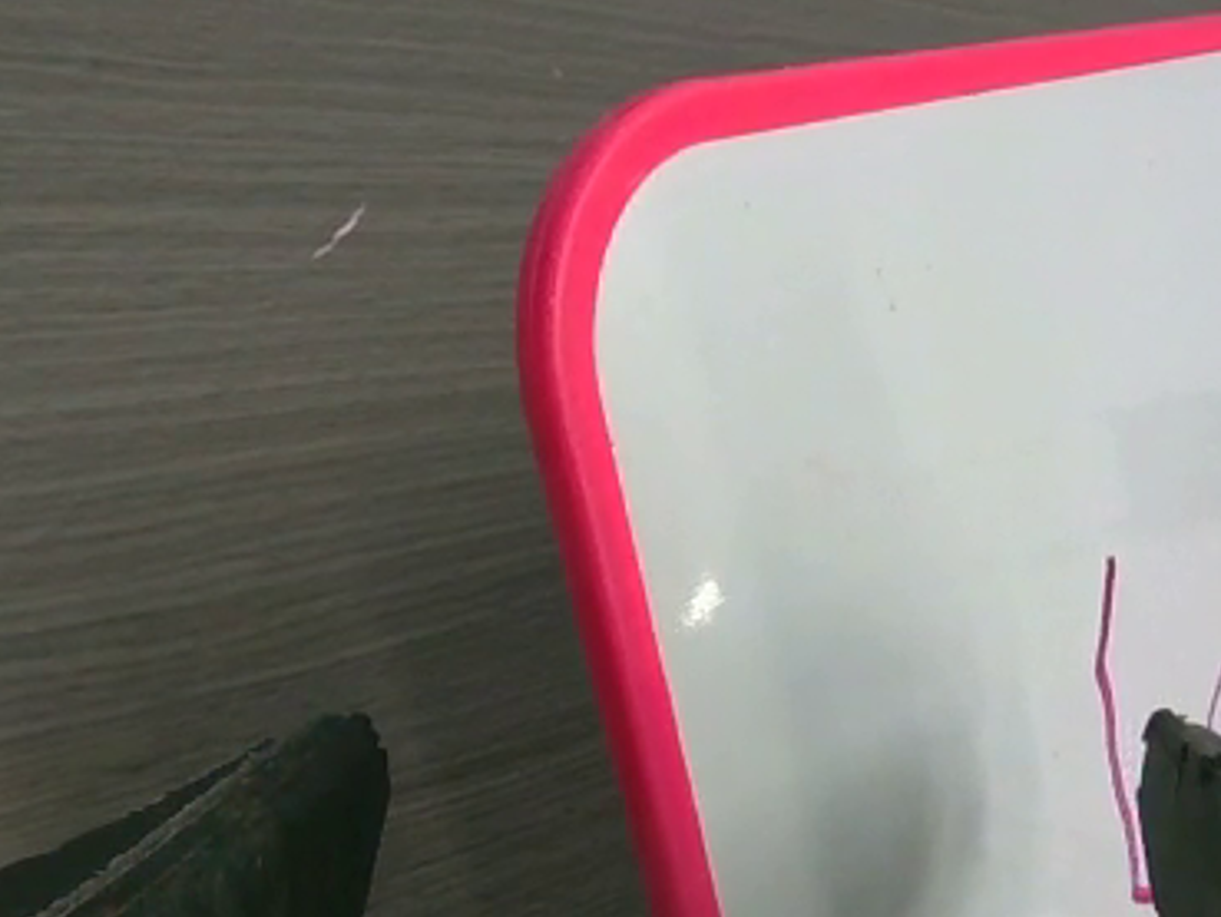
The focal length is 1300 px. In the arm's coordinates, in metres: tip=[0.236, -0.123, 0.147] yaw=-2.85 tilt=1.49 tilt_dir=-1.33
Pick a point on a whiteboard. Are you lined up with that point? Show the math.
Whiteboard: at (1000, 398)
Where the gripper would land if lowered vertically: (758, 745)
Error right in the picture ≈ 0.021 m
Error up in the picture ≈ 0.044 m
Picture right, in the arm's axes = (cos(yaw), sin(yaw)) = (cos(-2.85), sin(-2.85)) = (-0.958, -0.287)
Picture up, in the arm's axes = (-sin(yaw), cos(yaw)) = (0.287, -0.958)
Move = error right · picture right + error up · picture up = 0.021 · (-0.958, -0.287) + 0.044 · (0.287, -0.958) = (-0.007, -0.048) m
Goal = tip + move = (0.236, -0.123) + (-0.007, -0.048) = (0.229, -0.171) m
Distance to move = √((-0.007)² + (-0.048)²) = 0.049 m
Lined up (within 0.02 m)? 0.049 ≥ 0.02, so no
